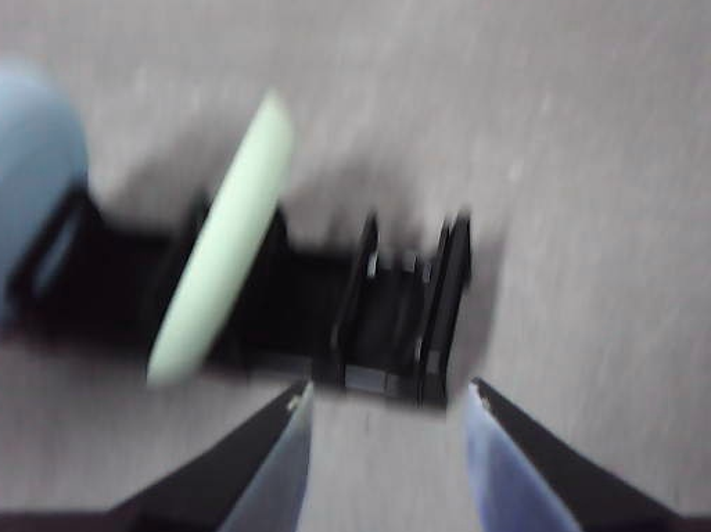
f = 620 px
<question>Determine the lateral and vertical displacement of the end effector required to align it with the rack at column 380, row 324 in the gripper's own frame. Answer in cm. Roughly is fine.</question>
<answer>1 centimeter left; 13 centimeters down</answer>
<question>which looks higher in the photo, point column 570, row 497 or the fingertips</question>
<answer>the fingertips</answer>
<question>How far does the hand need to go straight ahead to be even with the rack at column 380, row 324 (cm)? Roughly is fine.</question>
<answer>30 centimeters</answer>
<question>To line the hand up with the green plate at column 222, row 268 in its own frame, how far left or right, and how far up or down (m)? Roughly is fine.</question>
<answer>0.09 meters left; 0.04 meters down</answer>
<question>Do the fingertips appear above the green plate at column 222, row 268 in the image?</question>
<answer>no</answer>
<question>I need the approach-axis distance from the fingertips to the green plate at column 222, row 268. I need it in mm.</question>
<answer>184 millimeters</answer>
